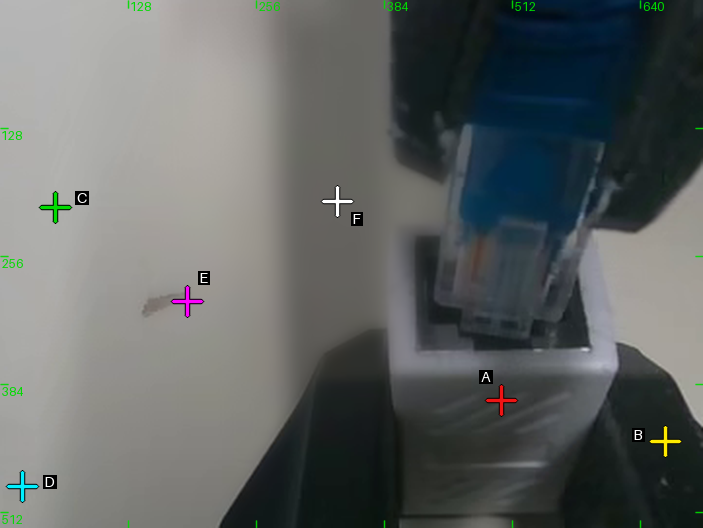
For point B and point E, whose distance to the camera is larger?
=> point E
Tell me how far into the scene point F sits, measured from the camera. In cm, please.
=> 11.9
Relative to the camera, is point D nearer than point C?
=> yes
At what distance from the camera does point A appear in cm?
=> 7.1
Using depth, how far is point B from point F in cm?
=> 6.6
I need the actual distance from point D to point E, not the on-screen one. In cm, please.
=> 3.2
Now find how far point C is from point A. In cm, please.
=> 7.9
